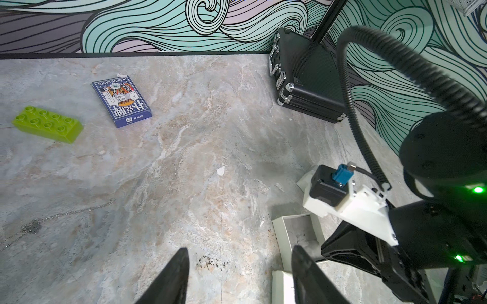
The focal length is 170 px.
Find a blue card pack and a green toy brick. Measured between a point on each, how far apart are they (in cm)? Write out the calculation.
Blue card pack: pixel (125, 105), depth: about 29.7 cm
Green toy brick: pixel (53, 126), depth: about 24.5 cm
Difference across the image: about 8.2 cm
Depth difference = 29.7 - 24.5 = 5.2 cm
Straight-line distance = sqrt(difference across the image^2 + depth difference^2) = sqrt(8.2^2 + 5.2^2) = 9.7 cm
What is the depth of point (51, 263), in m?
0.195
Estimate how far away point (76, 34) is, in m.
0.338
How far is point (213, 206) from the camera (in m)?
0.282
